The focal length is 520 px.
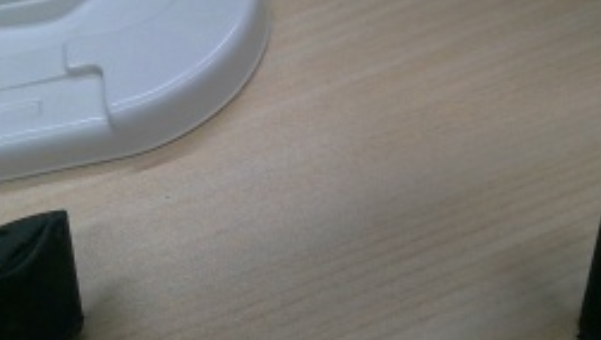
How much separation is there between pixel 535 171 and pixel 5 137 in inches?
4.42

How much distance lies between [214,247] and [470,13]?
3.50 inches

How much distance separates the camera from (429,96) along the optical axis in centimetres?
12.4

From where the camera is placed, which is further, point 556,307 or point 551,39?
point 551,39

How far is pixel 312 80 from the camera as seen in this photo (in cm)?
12.5

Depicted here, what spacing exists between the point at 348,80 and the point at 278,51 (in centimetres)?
1.9

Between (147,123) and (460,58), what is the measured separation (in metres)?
0.076

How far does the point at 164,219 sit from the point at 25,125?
3.4cm

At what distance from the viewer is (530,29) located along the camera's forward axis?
0.135m

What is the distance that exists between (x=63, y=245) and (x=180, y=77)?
0.046 m

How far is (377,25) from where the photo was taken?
0.134 metres

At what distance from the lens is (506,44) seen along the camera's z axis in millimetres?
132

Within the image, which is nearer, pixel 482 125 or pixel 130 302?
pixel 130 302

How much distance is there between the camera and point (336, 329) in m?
0.097

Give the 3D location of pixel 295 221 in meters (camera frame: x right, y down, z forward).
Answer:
(-0.001, 0.011, 0.108)

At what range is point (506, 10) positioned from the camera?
0.452 ft

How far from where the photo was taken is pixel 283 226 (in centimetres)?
10.7

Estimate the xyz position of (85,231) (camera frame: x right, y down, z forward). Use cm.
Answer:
(-4.5, 1.3, 10.5)

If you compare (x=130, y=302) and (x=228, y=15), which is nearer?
(x=130, y=302)

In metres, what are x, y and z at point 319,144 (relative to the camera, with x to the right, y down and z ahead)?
(0.004, -0.005, 0.117)

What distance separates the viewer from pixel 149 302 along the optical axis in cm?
9.8
